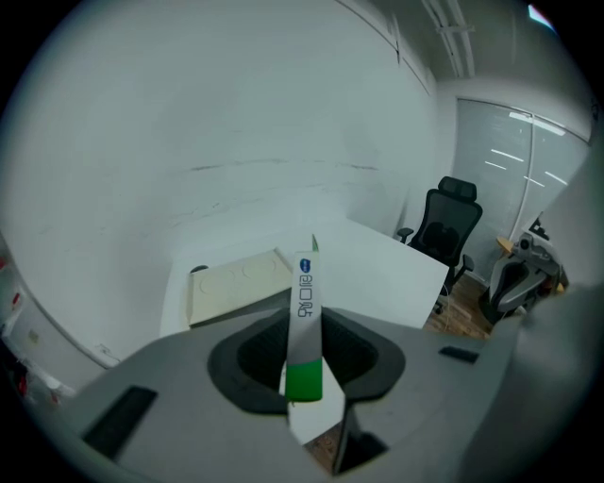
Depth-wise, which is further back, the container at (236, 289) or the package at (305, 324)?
container
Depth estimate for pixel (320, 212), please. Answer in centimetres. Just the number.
71.1
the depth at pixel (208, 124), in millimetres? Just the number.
317
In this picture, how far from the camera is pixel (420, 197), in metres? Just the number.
1.480
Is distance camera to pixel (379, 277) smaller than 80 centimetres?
Yes
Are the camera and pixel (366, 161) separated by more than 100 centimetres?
No
